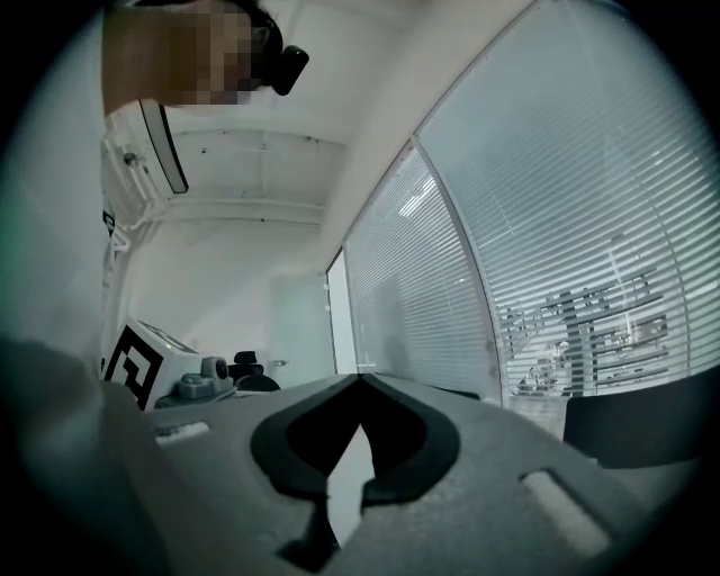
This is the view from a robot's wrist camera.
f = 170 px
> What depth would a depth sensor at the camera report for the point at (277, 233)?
2.6 meters.
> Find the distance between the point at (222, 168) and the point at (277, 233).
1.3 meters.
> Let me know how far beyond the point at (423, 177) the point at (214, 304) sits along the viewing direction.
1.2 meters.
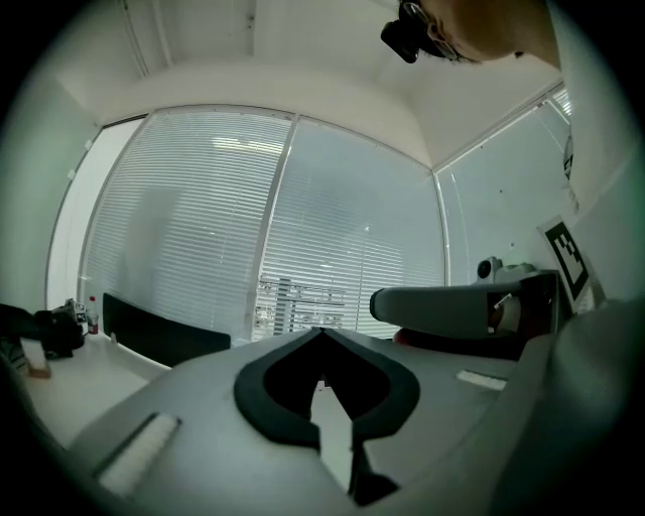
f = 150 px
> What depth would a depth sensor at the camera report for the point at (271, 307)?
0.6 meters.
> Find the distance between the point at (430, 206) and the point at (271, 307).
1.3 meters.
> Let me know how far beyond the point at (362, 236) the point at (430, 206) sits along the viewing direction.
0.2 meters.
